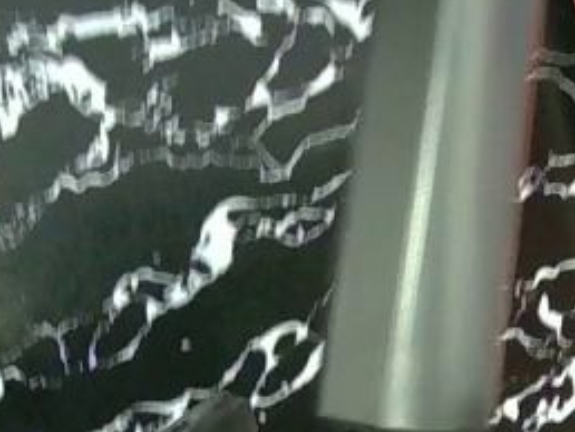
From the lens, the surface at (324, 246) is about 36.7 cm away.
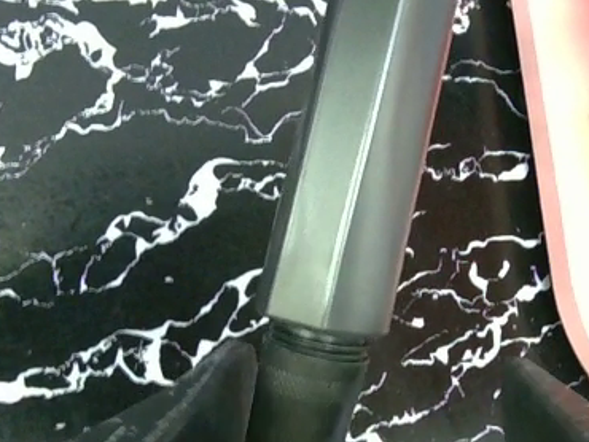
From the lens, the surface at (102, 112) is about 28.9 cm away.
